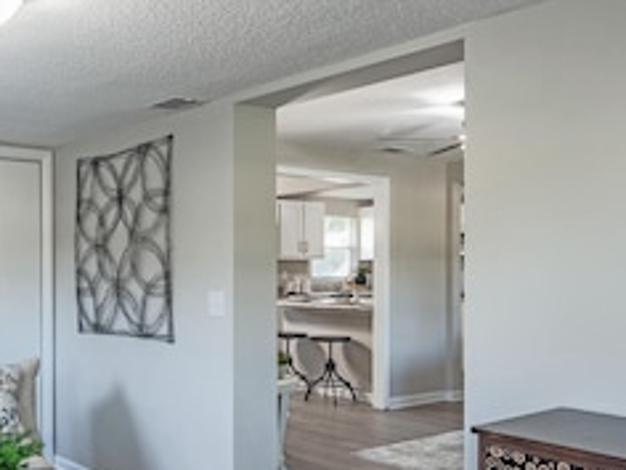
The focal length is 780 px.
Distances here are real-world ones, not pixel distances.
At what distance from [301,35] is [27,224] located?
2.91 metres

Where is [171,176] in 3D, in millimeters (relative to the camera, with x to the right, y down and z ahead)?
(-801, -313, 4279)

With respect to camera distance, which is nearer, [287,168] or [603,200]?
[603,200]

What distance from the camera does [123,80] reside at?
3.58m

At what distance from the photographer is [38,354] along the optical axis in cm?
513

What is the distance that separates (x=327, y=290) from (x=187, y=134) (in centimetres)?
582

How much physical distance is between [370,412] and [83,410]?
3.11 meters

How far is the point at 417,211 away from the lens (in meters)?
7.61

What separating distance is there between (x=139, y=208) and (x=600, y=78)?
270 cm

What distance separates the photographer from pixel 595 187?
2560 mm

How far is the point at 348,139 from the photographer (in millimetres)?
6469

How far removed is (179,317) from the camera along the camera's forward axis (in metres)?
4.16

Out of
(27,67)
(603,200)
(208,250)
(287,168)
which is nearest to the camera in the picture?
(603,200)

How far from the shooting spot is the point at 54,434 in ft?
16.8

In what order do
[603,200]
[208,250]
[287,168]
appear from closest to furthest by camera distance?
[603,200], [208,250], [287,168]

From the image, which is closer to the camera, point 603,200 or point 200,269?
point 603,200

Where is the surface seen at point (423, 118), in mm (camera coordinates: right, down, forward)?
(736, -795, 5690)

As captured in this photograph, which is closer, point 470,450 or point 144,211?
point 470,450

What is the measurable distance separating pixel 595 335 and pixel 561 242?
12.5 inches

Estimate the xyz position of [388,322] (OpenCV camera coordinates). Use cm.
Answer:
(68, 84, 740)

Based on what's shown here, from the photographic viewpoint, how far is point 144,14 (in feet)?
8.89

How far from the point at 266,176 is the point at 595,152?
1835mm

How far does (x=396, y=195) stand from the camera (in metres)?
7.43
